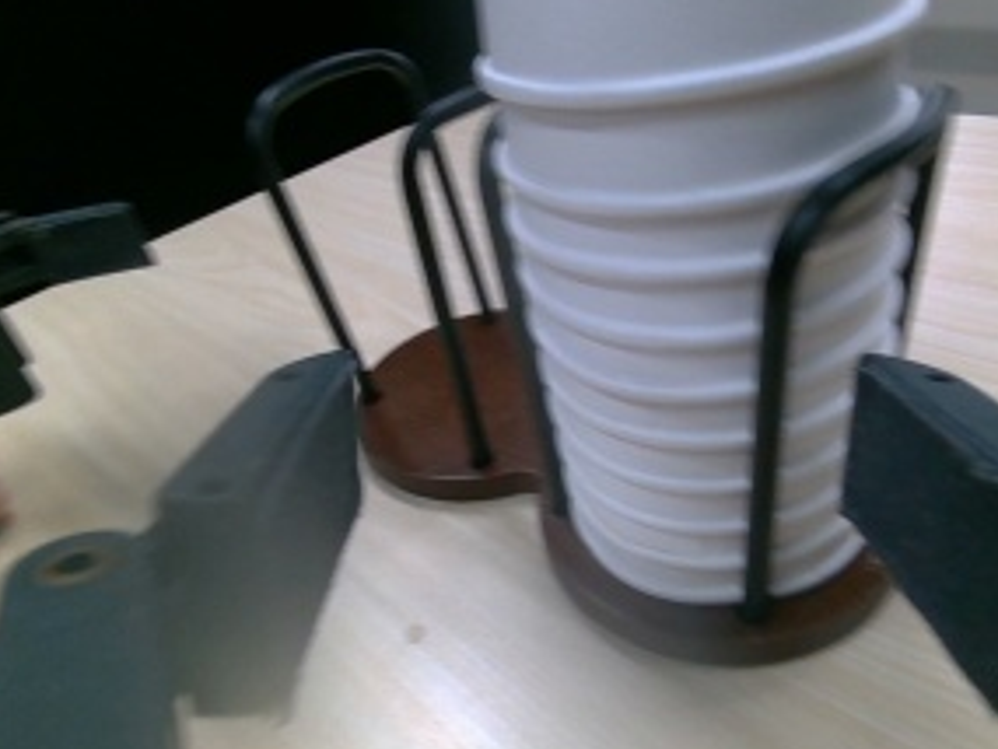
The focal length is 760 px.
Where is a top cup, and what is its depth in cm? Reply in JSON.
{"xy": [611, 8], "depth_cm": 11.9}
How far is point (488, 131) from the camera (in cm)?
17.8
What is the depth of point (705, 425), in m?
0.16
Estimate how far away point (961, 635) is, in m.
0.08
